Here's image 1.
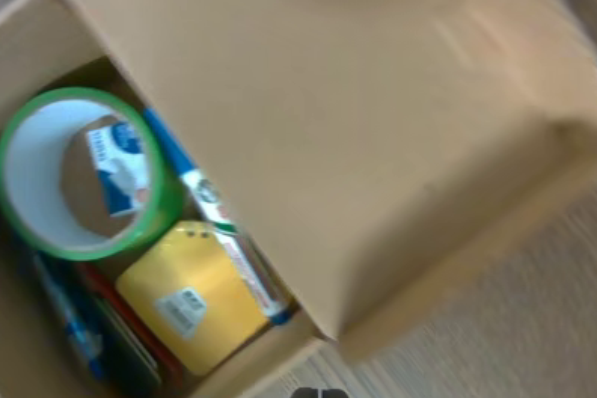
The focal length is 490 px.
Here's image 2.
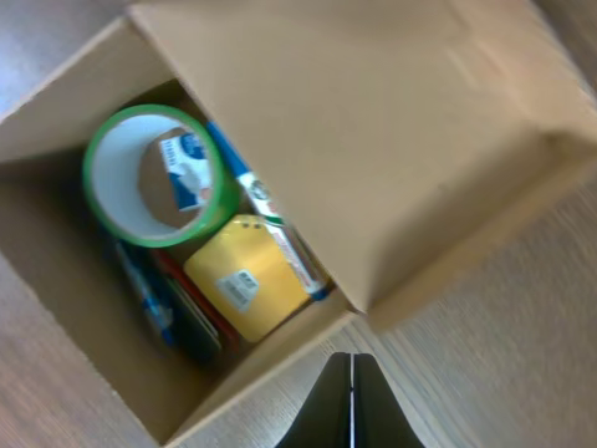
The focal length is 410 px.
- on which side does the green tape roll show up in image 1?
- Left
